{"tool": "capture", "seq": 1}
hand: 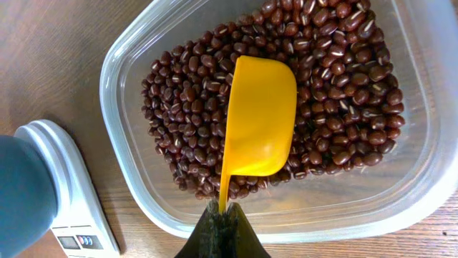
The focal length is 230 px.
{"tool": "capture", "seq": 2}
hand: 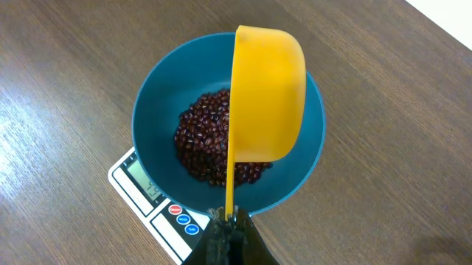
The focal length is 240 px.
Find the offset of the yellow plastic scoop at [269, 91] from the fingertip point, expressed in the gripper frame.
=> right: 1.5 cm, up: 4.5 cm and forward: 2.6 cm
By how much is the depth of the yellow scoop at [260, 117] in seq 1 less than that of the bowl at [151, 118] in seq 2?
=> 13.2 cm
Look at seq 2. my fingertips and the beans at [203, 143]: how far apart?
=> 17.0 cm
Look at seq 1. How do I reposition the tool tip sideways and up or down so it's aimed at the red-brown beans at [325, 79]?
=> right: 4.7 cm and up: 4.7 cm
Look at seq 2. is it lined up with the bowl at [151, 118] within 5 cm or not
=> no
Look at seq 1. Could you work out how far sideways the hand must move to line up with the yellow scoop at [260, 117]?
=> right: 1.4 cm
